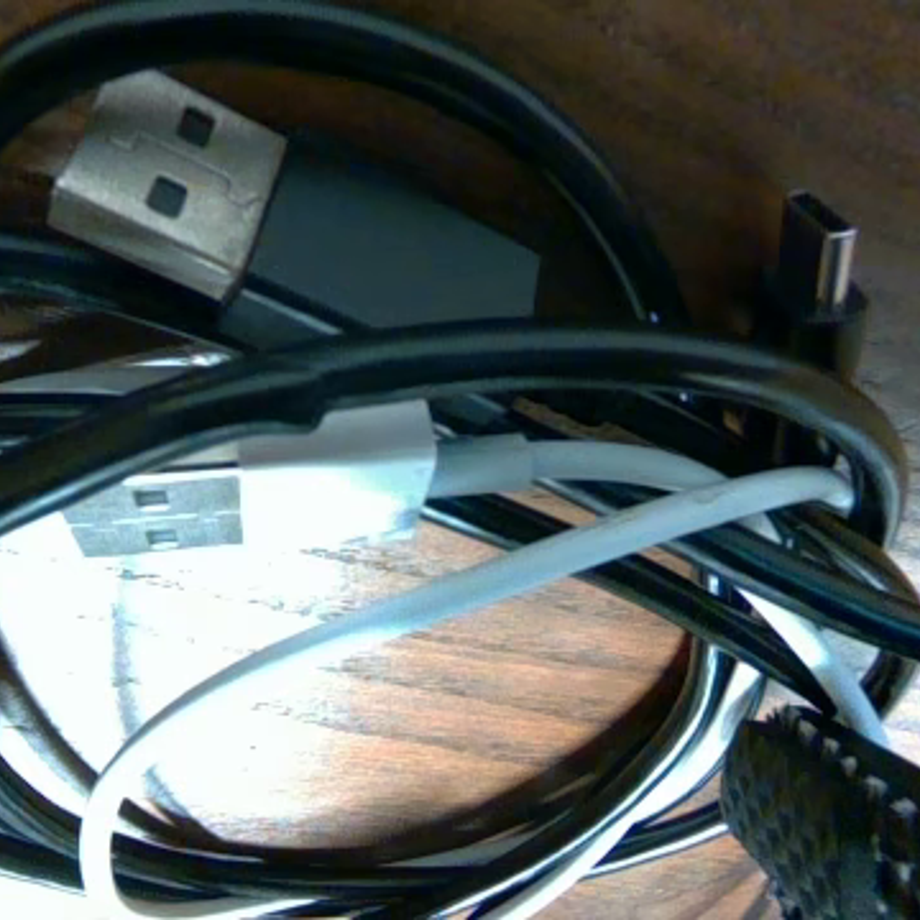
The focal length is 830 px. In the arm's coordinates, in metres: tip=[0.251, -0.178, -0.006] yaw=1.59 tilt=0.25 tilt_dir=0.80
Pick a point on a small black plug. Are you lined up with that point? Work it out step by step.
Small black plug: pixel (824, 269)
Spot straight below the gripper: (334, 685)
Gap right in the image ≈ 0.042 m
Gap up in the image ≈ 0.055 m
Image right, in the arm's axes = (cos(yaw), sin(yaw)) = (cos(1.59), sin(1.59)) = (-0.019, 1.000)
Image up, in the arm's axes = (-sin(yaw), cos(yaw)) = (-1.000, -0.019)
Move = gap right × image right + gap up × image up = 0.042 × (-0.019, 1.000) + 0.055 × (-1.000, -0.019) = (-0.056, 0.041) m
Target = tip + move = (0.251, -0.178) + (-0.056, 0.041) = (0.195, -0.137) m
Length of the move = √((-0.056)² + 0.041²) = 0.069 m
Lined up (within 0.02 m)? 0.069 ≥ 0.02, so no
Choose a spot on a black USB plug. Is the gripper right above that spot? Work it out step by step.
Black USB plug: pixel (223, 208)
Spot straight below the gripper: (334, 685)
Gap right in the image ≈ -0.009 m
Gap up in the image ≈ 0.061 m
Image right, in the arm's axes = (cos(yaw), sin(yaw)) = (cos(1.59), sin(1.59)) = (-0.019, 1.000)
Image up, in the arm's axes = (-sin(yaw), cos(yaw)) = (-1.000, -0.019)
Move = gap right × image right + gap up × image up = -0.009 × (-0.019, 1.000) + 0.061 × (-1.000, -0.019) = (-0.061, -0.010) m
Target = tip + move = (0.251, -0.178) + (-0.061, -0.010) = (0.190, -0.188) m
Length of the move = √((-0.061)² + (-0.010)²) = 0.062 m
Lined up (within 0.02 m)? 0.062 ≥ 0.02, so no
